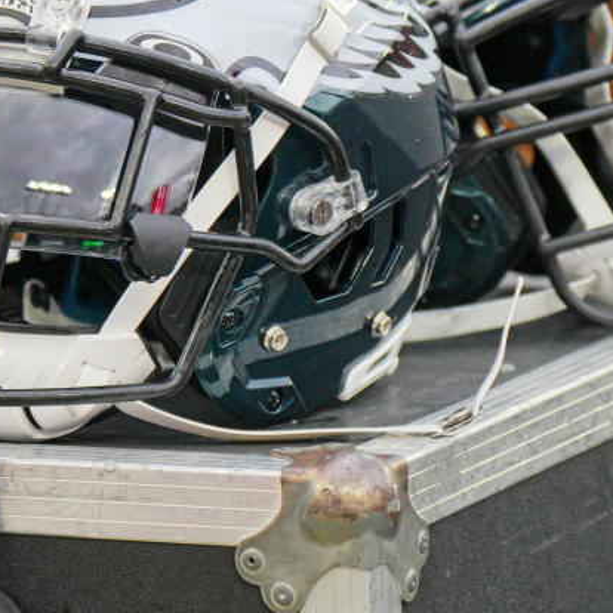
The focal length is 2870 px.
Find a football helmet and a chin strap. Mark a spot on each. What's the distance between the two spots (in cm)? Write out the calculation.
Football helmet: pixel (145, 154), depth ≈ 135.3 cm
Chin strap: pixel (344, 430), depth ≈ 140.4 cm
Difference in the image plane ≈ 16.4 cm
Depth difference = 140.4 - 135.3 = 5.1 cm
Distance = √(difference in the image plane² + depth difference²) = √(16.4² + 5.1²) = 17.2 cm
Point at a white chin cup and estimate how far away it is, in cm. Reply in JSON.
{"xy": [34, 373], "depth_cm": 136.2}
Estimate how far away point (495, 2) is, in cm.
157.0
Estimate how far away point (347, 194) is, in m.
1.416
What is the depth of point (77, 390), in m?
1.342
